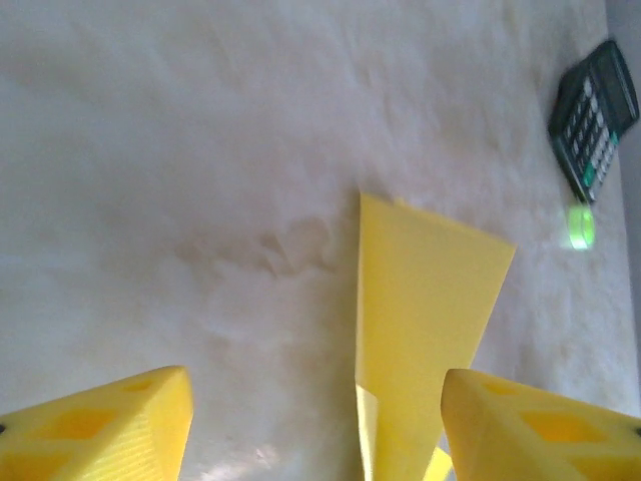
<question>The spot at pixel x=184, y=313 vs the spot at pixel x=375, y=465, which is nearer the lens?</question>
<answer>the spot at pixel x=184, y=313</answer>
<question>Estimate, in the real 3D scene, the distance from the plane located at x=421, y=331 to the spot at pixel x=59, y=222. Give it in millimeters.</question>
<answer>142 millimetres</answer>
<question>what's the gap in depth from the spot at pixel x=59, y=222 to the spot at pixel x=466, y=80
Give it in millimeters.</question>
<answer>171 millimetres</answer>
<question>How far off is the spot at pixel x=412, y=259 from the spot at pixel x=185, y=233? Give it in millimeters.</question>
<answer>97 millimetres</answer>
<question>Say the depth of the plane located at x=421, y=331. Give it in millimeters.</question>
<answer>170 millimetres</answer>
